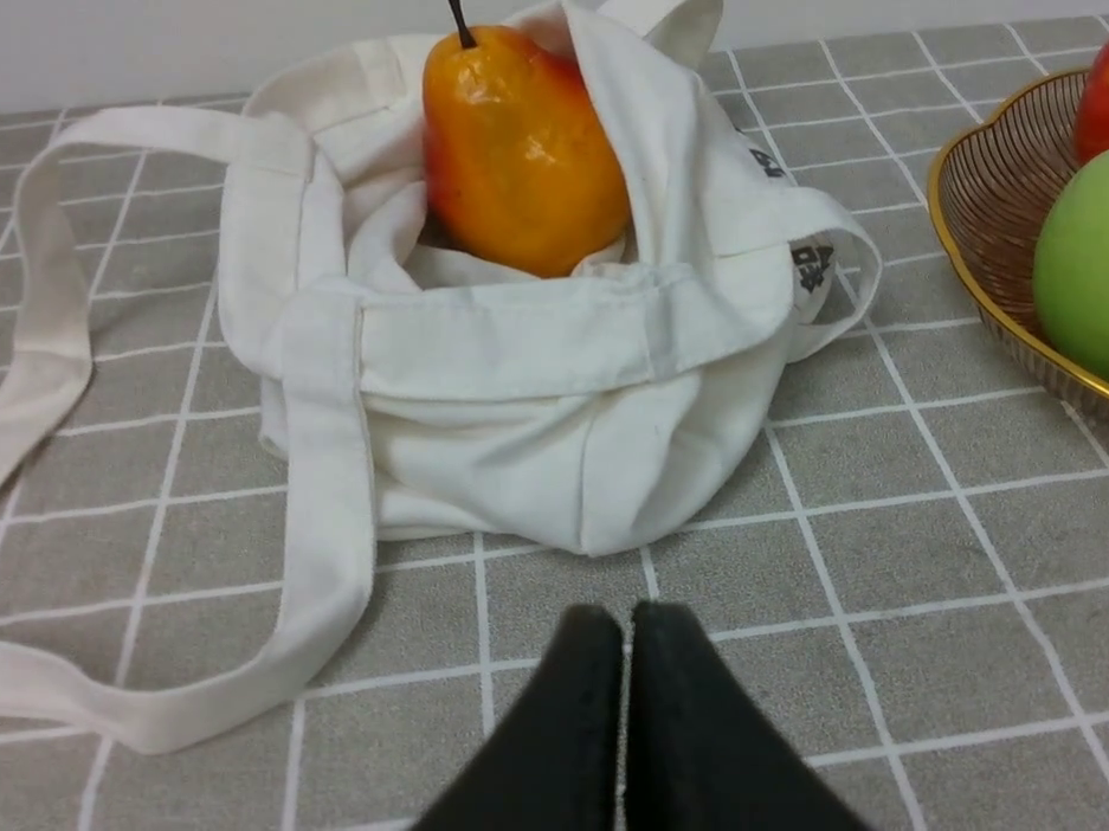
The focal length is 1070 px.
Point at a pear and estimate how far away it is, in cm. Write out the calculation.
Position in the image: (521, 146)
Endpoints: (425, 133), (603, 129)
Size in the image = √((603 - 425)² + (133 - 129)²) = 178 px
Physical size ≈ 6.2 cm
Distance from the camera = focal length · physical size / size in the image = 1070 · 6.2 / 178 = 37.3 cm
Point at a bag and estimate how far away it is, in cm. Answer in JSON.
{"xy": [550, 418], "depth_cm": 29.2}
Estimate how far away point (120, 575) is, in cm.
30.9
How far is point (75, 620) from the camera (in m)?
0.297
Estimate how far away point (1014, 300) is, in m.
0.373
